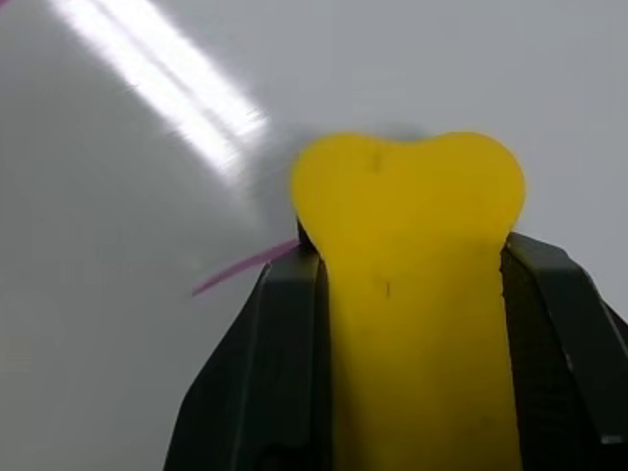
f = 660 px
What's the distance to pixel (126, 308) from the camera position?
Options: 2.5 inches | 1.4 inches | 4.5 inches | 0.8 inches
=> 4.5 inches
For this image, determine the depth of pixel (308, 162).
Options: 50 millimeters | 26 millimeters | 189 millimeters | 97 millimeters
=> 97 millimeters
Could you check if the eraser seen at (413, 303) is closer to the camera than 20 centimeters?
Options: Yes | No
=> Yes
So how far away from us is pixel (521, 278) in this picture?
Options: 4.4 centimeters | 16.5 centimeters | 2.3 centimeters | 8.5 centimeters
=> 8.5 centimeters
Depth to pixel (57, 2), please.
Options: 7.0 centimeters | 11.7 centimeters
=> 11.7 centimeters
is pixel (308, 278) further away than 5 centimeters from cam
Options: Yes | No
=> Yes
